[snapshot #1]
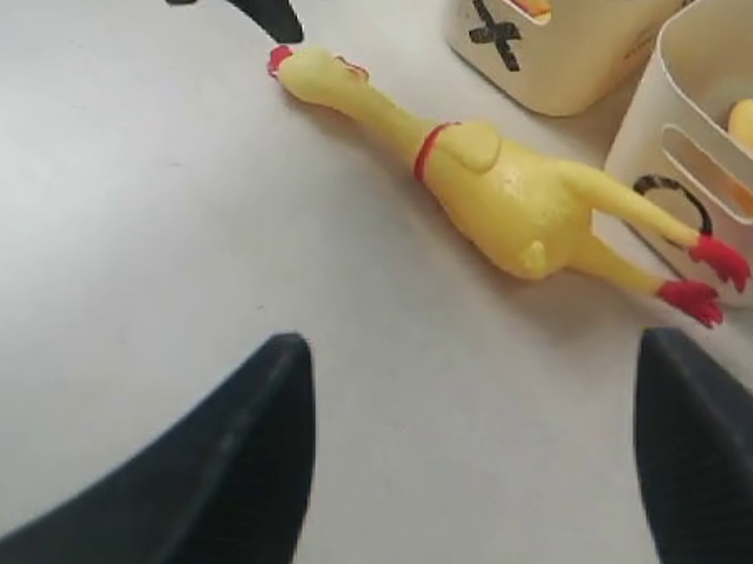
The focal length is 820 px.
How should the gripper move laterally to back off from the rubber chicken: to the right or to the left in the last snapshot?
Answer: left
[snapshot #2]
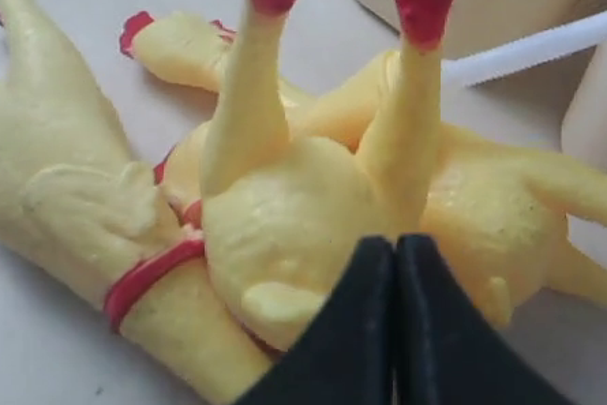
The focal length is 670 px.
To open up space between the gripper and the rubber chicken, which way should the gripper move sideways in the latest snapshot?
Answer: right
